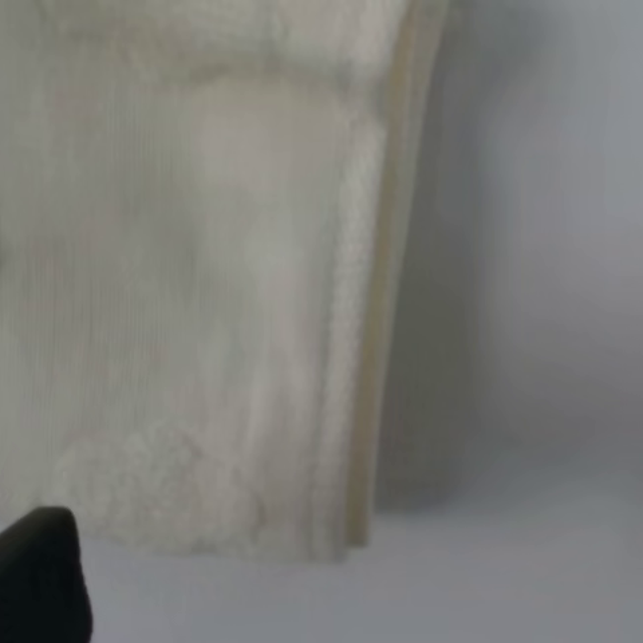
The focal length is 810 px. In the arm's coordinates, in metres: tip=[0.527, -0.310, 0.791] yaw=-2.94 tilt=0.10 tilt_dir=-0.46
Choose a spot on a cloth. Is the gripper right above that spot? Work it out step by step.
Cloth: at (162, 190)
Where the gripper would land: (389, 391)
Error right in the picture ≈ -0.044 m
Error up in the picture ≈ 0.041 m
Picture right, in the arm's axes = (cos(yaw), sin(yaw)) = (cos(-2.94), sin(-2.94)) = (-0.980, -0.200)
Picture up, in the arm's axes = (-sin(yaw), cos(yaw)) = (0.200, -0.980)
Move = error right × picture right + error up × picture up = -0.044 × (-0.980, -0.200) + 0.041 × (0.200, -0.980) = (0.051, -0.031) m
New position = tip + move = (0.527, -0.310) + (0.051, -0.031) = (0.578, -0.341) m
Distance to move = √(0.051² + (-0.031)²) = 0.060 m
Lined up (within 0.02 m)? 0.060 ≥ 0.02, so no
